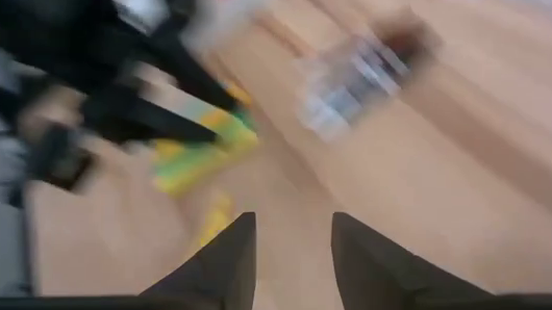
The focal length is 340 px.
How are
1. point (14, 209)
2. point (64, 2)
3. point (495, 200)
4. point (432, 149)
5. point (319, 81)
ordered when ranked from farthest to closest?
1. point (14, 209)
2. point (319, 81)
3. point (432, 149)
4. point (495, 200)
5. point (64, 2)

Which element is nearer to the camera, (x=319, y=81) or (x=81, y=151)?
(x=81, y=151)

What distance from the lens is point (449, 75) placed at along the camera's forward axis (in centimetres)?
32.5

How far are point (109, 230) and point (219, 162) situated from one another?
0.492 ft

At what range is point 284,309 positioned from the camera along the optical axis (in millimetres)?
269

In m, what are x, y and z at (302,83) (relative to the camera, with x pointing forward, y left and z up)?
(0.382, -0.029, 0.079)

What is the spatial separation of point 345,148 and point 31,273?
1.291ft

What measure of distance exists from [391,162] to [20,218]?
0.48 metres

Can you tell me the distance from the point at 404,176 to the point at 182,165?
0.731 feet

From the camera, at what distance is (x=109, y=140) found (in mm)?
222

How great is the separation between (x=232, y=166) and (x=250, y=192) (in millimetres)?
40

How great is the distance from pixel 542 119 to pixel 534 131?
0.51 inches

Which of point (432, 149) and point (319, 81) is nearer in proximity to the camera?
point (432, 149)

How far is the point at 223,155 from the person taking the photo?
14.40 inches

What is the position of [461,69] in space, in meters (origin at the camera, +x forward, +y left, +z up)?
(0.323, -0.173, 0.080)

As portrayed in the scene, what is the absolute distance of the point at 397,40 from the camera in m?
0.36

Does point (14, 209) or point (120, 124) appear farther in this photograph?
point (14, 209)

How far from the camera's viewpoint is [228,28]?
18.70 inches

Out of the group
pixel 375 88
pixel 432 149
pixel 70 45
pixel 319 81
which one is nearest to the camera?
pixel 70 45

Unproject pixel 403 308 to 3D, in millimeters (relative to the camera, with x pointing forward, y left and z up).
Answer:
(63, -24, -29)

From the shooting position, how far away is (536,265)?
0.23m

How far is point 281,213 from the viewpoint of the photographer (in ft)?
1.02

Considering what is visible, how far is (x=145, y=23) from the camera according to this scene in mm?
227
